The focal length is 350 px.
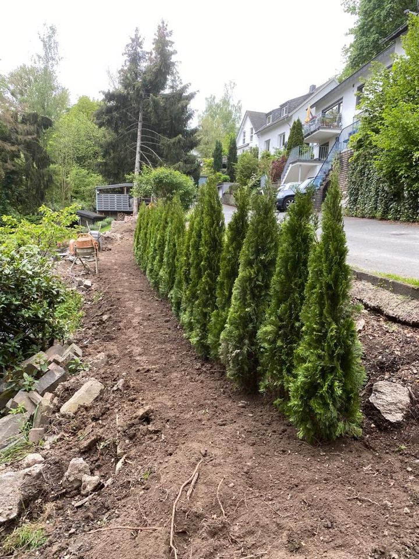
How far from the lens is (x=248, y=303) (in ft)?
10.2

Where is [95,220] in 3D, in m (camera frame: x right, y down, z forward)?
(-8.50, -4.35, 26.27)

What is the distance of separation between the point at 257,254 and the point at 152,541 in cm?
218

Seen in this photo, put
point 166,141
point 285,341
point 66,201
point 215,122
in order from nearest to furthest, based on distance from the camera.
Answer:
point 285,341 < point 166,141 < point 66,201 < point 215,122

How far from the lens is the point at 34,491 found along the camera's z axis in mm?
2365

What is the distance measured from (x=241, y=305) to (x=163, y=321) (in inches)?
109

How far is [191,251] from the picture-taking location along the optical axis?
4.68m

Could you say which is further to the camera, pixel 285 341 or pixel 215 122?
pixel 215 122

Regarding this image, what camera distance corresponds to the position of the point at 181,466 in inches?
87.4

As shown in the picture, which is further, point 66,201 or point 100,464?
point 66,201

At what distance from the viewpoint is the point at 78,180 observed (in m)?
33.2

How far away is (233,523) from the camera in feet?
5.81

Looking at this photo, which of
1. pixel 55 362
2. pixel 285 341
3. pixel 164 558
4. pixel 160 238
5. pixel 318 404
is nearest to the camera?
pixel 164 558

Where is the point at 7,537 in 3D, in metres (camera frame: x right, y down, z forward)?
(-1.23, 1.58, 2.16)

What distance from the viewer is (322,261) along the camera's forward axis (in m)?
2.29

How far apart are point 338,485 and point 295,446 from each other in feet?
1.39

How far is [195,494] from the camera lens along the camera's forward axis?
1.95m

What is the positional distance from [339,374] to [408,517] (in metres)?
0.77

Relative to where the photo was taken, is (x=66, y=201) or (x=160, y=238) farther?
(x=66, y=201)

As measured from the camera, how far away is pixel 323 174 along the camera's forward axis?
18.9 metres

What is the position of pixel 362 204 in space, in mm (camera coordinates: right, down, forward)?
(6281, -3087, 14469)

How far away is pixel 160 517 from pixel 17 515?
1086 mm

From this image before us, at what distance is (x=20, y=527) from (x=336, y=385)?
2.16 m
